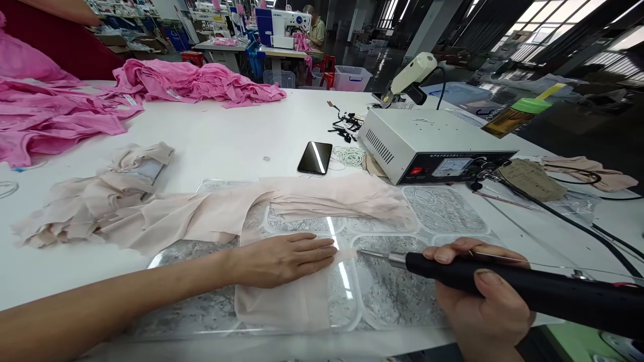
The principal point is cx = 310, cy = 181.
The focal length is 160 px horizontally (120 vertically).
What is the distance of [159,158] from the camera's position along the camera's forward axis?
0.366 m

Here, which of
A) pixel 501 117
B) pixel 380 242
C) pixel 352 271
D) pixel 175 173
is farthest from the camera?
pixel 501 117

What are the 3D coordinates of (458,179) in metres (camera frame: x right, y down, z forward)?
(0.391, -0.007, 0.417)

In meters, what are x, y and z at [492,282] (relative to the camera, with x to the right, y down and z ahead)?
(0.157, 0.116, 0.137)

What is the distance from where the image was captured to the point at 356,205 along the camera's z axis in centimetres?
30.1

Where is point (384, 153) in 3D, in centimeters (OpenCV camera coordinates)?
(19.8, -9.8, 41.9)

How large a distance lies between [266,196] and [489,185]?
607 millimetres

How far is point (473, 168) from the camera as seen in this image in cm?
39.0

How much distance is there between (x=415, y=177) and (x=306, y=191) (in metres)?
0.267

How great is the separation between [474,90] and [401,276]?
200.3cm

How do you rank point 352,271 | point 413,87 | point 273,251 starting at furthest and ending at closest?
point 413,87
point 352,271
point 273,251

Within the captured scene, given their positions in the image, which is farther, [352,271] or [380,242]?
[380,242]

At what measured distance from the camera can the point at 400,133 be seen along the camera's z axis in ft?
1.211

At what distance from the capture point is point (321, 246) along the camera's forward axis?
239 millimetres

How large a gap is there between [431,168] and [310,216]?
0.311 m

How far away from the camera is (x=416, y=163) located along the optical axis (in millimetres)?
344

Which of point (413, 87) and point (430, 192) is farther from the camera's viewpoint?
point (413, 87)

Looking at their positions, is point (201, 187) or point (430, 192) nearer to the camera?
point (201, 187)

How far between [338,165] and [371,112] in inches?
9.53

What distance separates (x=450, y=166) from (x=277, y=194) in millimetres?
398

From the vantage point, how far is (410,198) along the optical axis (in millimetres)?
370

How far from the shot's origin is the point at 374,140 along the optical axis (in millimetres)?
464

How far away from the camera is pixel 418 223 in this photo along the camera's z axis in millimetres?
323
